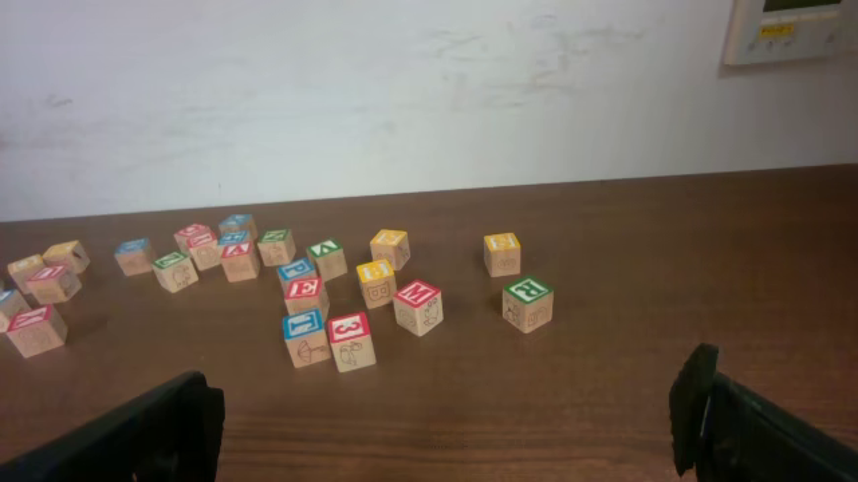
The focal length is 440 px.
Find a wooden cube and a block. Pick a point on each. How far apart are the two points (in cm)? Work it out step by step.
Wooden cube: pixel (418, 308), depth ~ 35.1 cm
Block: pixel (528, 295), depth ~ 34.7 cm
Offset across the image ~ 8.8 cm
Depth offset = 35.1 - 34.7 = 0.4 cm
Distance = sqrt(offset across the image**2 + depth offset**2) = sqrt(8.8**2 + 0.4**2) = 8.8 cm
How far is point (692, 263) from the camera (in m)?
0.416
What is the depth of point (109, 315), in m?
0.433
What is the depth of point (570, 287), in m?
0.402
